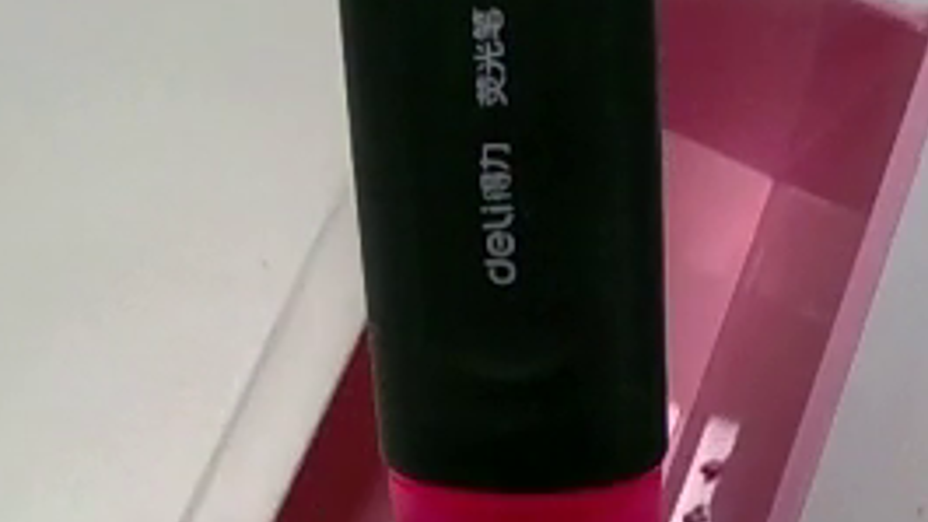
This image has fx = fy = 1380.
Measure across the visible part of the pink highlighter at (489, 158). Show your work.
Real size ≈ 2.6 cm
Edge pixels: (355, 167), (655, 147)
Apparent size = sqrt((655 - 355)^2 + (167 - 147)^2) = 301 px
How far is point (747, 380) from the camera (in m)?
0.240
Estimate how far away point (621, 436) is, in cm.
12.6
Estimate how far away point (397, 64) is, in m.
0.113
